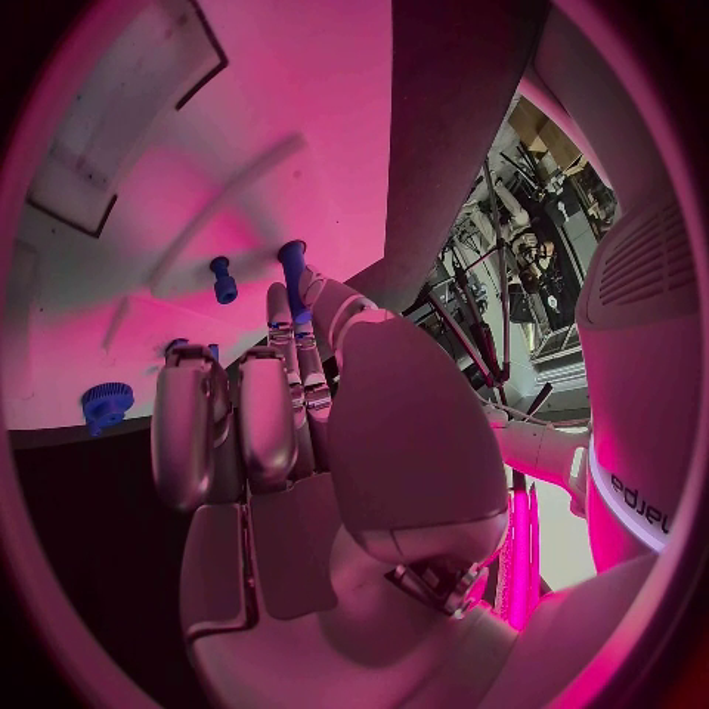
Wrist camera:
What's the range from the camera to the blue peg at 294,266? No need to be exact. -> 12 centimeters
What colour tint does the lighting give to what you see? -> The lighting gives much of the scene a strong pink or magenta tint.
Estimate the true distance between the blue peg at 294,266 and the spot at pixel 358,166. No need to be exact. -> 7 centimeters
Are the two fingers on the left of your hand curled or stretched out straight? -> The two fingers on the left are curled over towards the palm.
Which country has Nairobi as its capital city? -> Nairobi is the capital city of Kenya.
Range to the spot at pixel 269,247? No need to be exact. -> 12 centimeters
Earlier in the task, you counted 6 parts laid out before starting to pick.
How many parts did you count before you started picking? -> I counted 6 parts before starting to pick.
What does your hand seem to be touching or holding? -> My thumb and a finger appear to be at a blue, peg-like part with a flared end.
